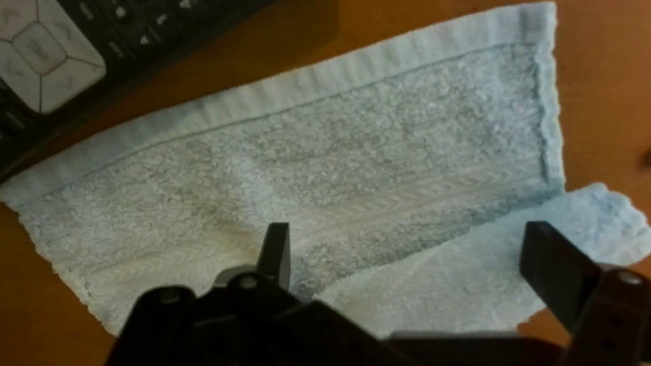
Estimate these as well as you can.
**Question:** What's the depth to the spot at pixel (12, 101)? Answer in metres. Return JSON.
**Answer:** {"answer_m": 0.146}

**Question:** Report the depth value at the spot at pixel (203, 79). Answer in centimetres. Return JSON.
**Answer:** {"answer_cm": 16.8}

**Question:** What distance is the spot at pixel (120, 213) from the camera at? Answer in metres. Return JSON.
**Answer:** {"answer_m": 0.195}

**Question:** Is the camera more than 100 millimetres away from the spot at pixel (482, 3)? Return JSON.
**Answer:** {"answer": true}

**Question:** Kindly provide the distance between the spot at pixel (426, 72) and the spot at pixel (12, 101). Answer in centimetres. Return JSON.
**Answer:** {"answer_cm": 14.4}

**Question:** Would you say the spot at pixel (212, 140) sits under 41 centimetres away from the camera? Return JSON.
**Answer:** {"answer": true}

